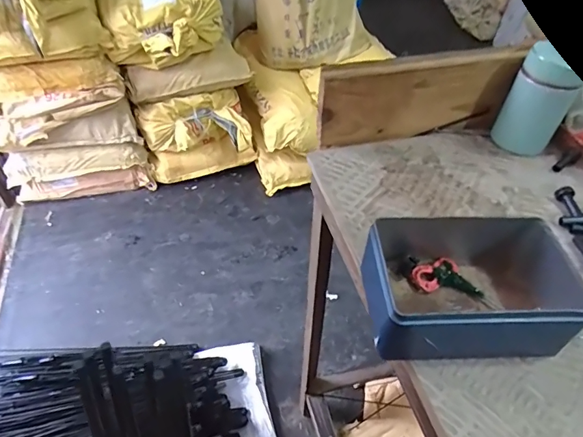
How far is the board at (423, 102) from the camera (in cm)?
49.6
